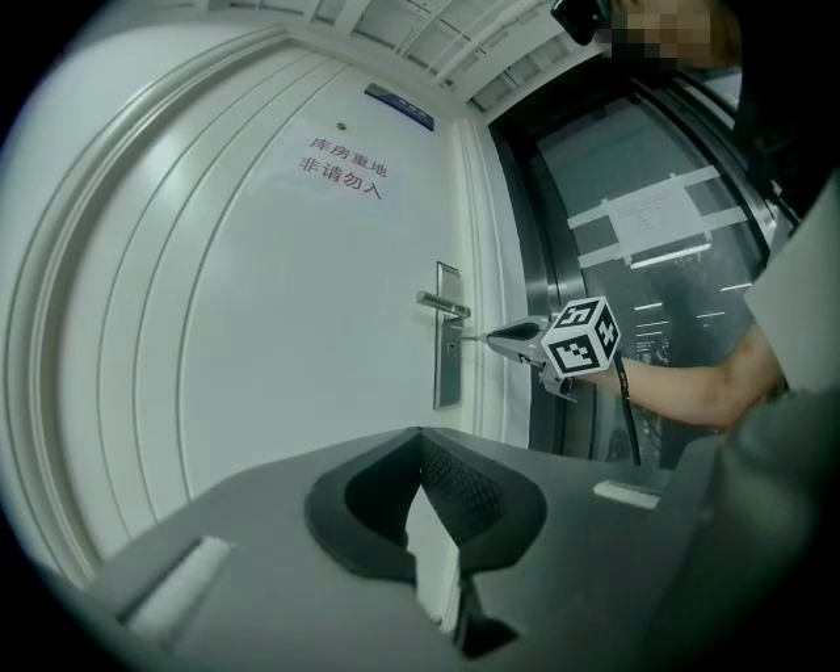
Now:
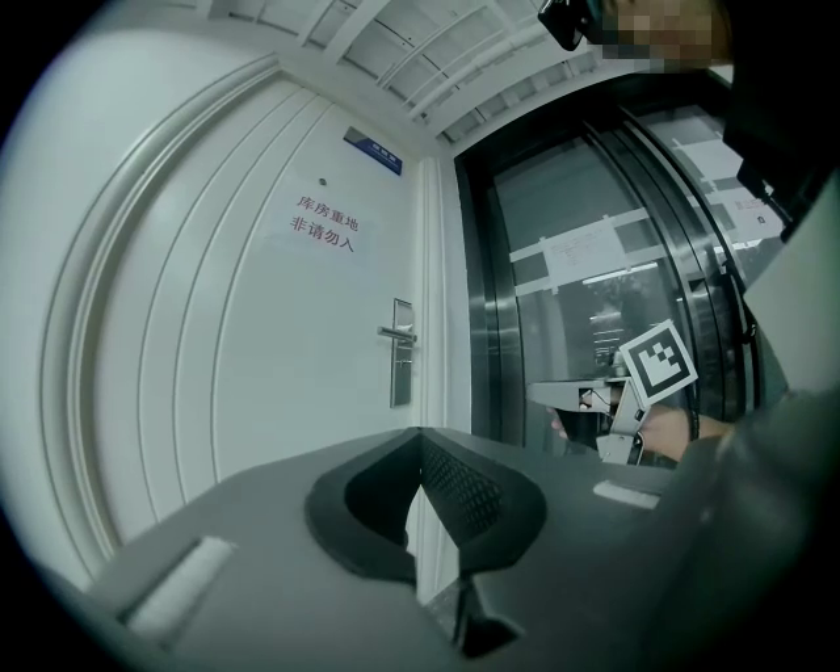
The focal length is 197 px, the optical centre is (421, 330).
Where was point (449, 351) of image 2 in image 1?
hidden
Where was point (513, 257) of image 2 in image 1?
[573, 223]
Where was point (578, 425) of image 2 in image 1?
moved
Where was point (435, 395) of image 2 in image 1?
[492, 390]
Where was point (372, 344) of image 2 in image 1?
[410, 317]
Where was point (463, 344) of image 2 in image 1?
hidden
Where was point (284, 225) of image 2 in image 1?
[291, 165]
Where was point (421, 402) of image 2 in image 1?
[476, 396]
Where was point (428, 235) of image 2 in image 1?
[472, 192]
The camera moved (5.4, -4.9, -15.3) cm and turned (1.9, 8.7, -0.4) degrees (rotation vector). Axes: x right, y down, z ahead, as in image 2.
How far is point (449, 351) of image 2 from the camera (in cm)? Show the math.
In image 1: hidden, so can't triangulate
Estimated depth: about 68.9 cm
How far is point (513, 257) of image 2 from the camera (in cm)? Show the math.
In image 1: (573, 223)
Lens distortion: too large to triangulate
Estimated depth: about 82.3 cm
